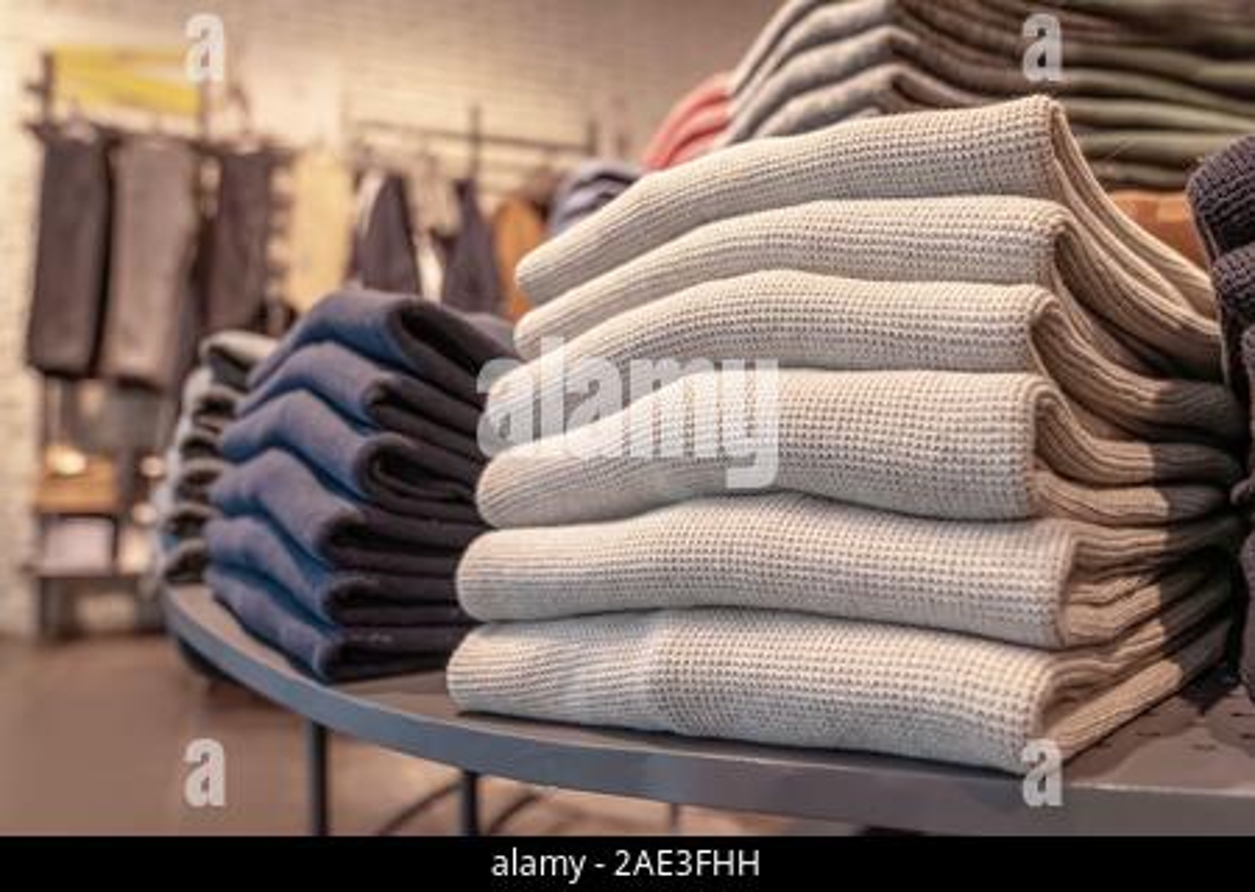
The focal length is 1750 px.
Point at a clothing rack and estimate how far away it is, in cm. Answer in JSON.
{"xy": [71, 391], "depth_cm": 486.7}
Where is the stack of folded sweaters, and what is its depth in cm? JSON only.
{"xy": [885, 444], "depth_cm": 93.9}
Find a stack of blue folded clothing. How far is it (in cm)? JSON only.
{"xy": [355, 486], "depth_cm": 123.4}
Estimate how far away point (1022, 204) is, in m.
0.949
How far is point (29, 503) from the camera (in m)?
4.830
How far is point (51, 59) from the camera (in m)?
4.776
